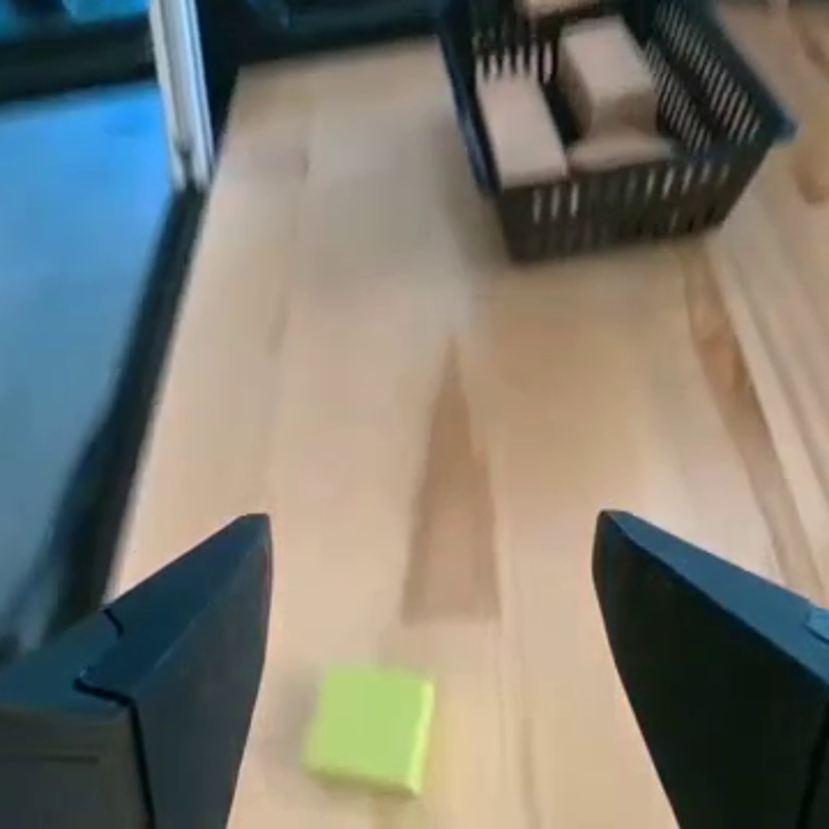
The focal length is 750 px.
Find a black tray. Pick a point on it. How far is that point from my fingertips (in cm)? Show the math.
Where the fingertips would meet: pixel (444, 543), depth ≈ 10.9 cm
Black tray: pixel (636, 203), depth ≈ 28.4 cm
Ahead = object depth - fingertip depth = 28.4 - 10.9 = 17.5 cm
Right of the fingertips ≈ 9.0 cm
Down from the fingertips ≈ -9.9 cm
Total distance = sqrt(ahead^2 + right^2 + down^2) = sqrt(17.5^2 + 9.0^2 + (-9.9)^2) = 22.0 cm
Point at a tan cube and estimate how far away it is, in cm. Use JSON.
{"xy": [604, 79], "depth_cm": 33.1}
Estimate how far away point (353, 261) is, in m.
0.340
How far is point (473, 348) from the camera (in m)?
0.297
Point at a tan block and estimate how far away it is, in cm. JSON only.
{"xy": [528, 150], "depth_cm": 33.6}
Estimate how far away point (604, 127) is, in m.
0.336
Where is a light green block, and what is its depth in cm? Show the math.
Pixel: (374, 705)
Opposite edges: (360, 781), (382, 668)
Span in pixels = sqrt((382 - 360)^2 + (781 - 668)^2) = 115 px
Physical span ≈ 3.0 cm
Distance from the camera = focal length * physical span / span in pixels = 750 * 3.0 / 115 = 19.6 cm
